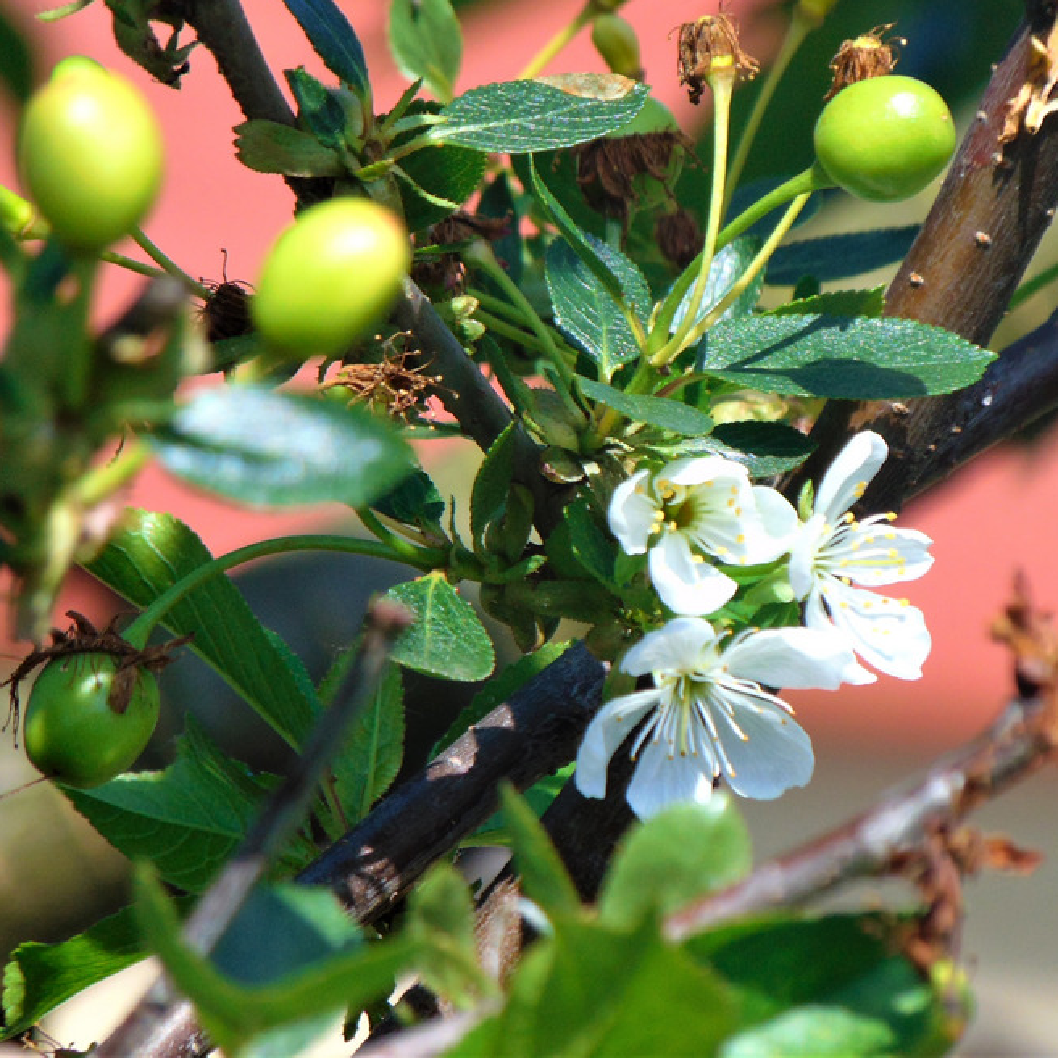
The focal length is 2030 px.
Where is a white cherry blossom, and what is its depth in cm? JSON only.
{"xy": [712, 715], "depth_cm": 22.0}
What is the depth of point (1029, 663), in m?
0.15
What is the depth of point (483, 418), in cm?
23.0
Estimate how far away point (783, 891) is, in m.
0.15
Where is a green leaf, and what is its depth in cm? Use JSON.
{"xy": [844, 357], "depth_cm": 20.8}
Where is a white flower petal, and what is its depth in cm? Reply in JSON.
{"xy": [791, 658], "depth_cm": 19.2}
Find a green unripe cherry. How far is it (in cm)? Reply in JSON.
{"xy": [89, 154], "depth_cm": 13.7}
